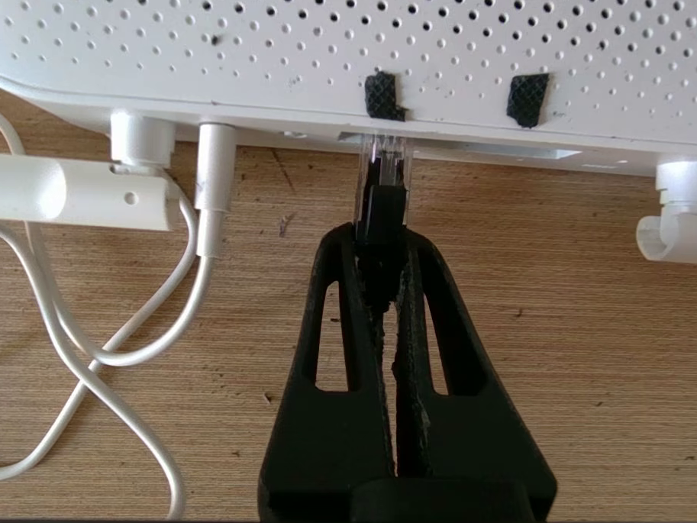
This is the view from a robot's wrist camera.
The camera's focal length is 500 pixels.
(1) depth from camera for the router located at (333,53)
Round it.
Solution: roughly 0.10 m
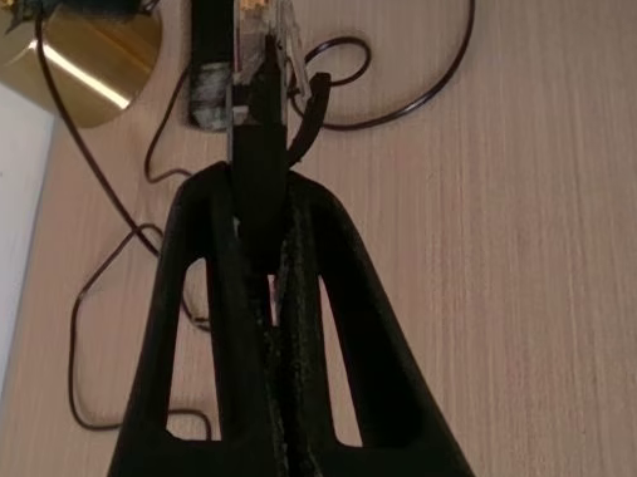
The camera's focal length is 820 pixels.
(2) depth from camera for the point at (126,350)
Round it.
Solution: roughly 0.55 m
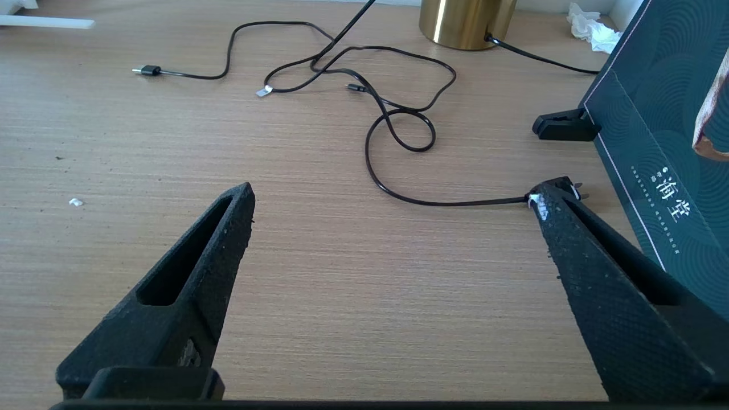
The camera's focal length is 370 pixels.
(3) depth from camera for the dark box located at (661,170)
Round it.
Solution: roughly 0.30 m
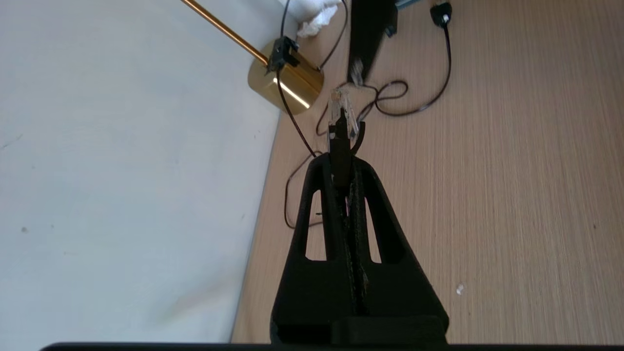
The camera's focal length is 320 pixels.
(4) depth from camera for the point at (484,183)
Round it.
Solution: roughly 0.39 m
